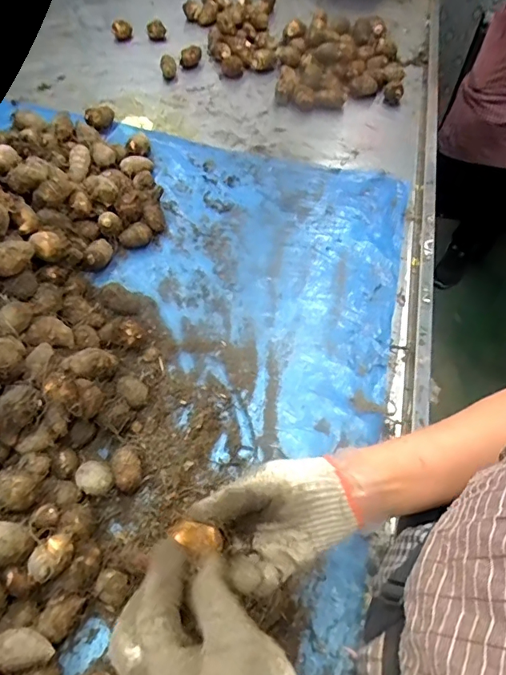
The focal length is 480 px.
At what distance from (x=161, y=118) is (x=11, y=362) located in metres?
0.593

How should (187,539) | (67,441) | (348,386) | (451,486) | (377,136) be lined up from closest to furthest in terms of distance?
(187,539) → (451,486) → (67,441) → (348,386) → (377,136)

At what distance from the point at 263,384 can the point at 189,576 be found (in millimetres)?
326

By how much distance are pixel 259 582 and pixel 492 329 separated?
5.057 ft

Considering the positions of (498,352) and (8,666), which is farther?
(498,352)

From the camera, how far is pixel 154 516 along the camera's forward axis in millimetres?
518

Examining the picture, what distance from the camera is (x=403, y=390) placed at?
613mm

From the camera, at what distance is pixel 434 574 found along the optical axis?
0.277m

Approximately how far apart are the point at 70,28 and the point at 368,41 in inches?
24.87

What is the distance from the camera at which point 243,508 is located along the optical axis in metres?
0.355

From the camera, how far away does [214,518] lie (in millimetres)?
348

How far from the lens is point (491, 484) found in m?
0.275

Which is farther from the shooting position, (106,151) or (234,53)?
(234,53)

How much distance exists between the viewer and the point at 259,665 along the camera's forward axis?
0.287 metres

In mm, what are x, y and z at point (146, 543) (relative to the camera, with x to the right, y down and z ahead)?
(-107, 207, 476)

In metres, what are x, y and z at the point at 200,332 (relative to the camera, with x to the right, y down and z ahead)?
(-0.072, -0.007, 0.654)

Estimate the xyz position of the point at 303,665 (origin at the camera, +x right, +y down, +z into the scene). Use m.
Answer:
(0.049, 0.315, 0.457)

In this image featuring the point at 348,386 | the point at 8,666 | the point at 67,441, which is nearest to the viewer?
the point at 8,666

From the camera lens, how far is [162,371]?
2.030 ft

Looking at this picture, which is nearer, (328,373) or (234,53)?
(328,373)

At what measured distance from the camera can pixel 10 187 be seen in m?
0.647

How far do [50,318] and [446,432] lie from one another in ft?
1.495

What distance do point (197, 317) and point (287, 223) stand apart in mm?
231
